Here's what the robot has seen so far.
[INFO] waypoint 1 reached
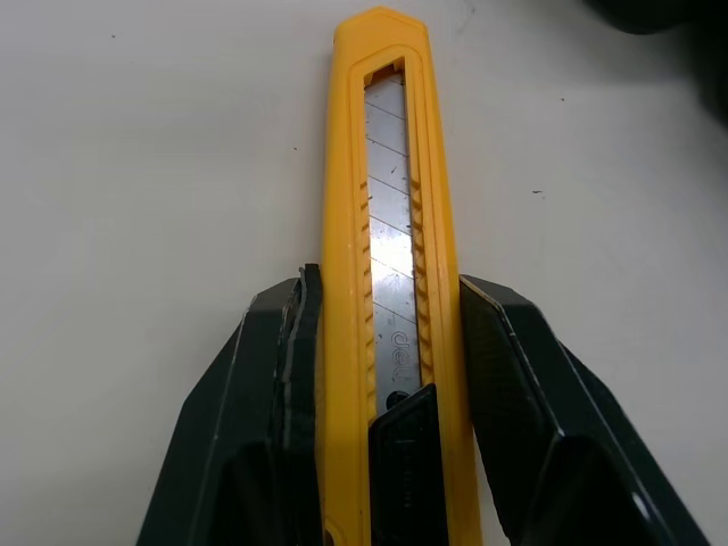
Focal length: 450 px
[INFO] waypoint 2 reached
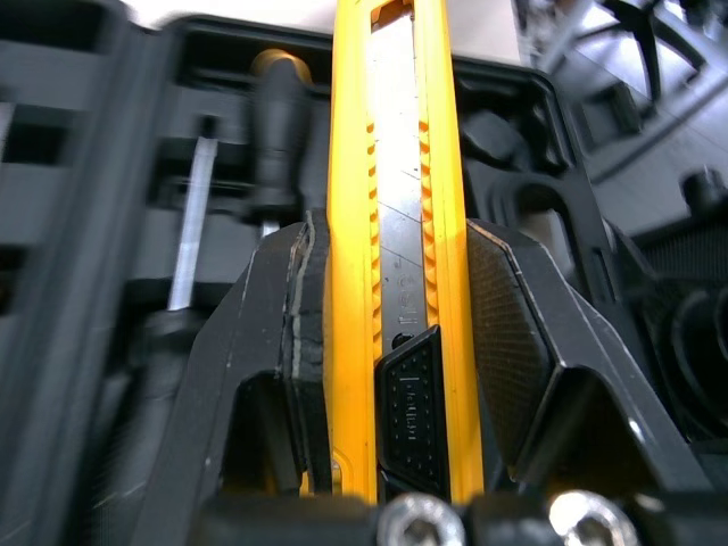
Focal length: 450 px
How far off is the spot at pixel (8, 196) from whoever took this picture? 6 inches
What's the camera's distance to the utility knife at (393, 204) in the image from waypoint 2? 4 inches
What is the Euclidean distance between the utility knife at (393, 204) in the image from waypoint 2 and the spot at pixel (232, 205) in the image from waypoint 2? 3 inches
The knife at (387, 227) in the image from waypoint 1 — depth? 4 inches
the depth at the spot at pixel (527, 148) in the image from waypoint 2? 8 inches
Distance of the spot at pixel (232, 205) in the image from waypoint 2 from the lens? 6 inches
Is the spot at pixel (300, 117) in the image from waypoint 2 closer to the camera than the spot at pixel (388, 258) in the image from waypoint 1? no
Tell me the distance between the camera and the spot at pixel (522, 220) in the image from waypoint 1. 4 inches
